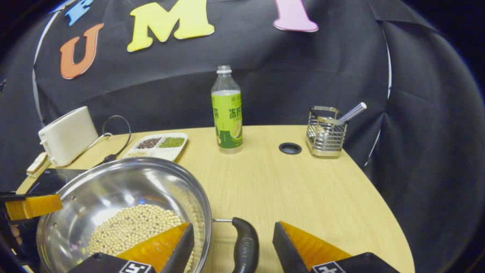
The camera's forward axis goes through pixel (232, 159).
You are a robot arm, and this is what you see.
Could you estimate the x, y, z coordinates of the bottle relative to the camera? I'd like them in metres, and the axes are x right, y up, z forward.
(-0.012, 0.115, 0.337)
